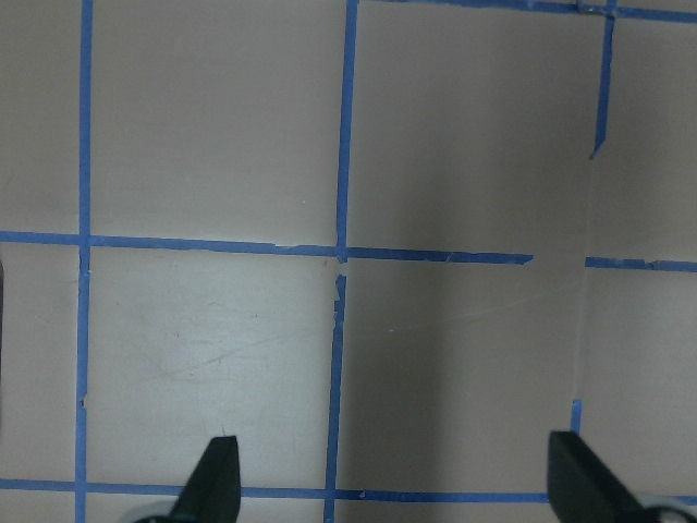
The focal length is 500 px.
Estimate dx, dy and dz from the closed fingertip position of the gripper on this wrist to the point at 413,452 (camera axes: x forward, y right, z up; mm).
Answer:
(339, 49, -129)

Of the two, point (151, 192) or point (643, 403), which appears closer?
point (151, 192)

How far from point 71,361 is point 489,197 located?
0.429 metres

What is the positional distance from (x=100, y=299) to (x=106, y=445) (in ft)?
0.466

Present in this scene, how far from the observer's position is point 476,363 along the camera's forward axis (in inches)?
19.50

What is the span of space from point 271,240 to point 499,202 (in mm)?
221

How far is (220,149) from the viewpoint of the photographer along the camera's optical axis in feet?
1.550

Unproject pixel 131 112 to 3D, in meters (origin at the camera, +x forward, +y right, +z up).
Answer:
(0.467, -0.204, 0.140)

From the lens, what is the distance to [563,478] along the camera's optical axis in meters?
0.135

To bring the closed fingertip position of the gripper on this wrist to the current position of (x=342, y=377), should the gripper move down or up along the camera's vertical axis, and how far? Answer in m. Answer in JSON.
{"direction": "down", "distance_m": 0.053}

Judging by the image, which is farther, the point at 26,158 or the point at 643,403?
the point at 643,403

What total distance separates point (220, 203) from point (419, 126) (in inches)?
7.93

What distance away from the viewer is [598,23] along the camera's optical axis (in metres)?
0.478

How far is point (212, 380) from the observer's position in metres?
0.487

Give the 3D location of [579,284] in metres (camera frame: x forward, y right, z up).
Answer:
(0.494, 0.223, -0.021)

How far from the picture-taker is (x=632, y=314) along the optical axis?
1.634 feet

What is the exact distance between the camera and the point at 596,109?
0.483 metres

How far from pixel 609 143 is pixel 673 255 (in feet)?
0.421

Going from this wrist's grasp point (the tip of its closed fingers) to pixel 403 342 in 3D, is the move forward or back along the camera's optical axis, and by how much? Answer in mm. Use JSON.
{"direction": "forward", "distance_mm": 331}

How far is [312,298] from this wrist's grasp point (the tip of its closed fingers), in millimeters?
330

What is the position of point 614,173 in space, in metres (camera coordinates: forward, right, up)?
(0.488, 0.255, 0.087)

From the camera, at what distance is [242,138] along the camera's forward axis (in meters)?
0.472

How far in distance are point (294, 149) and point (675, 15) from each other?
0.386 metres

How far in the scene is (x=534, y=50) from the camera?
18.79 inches
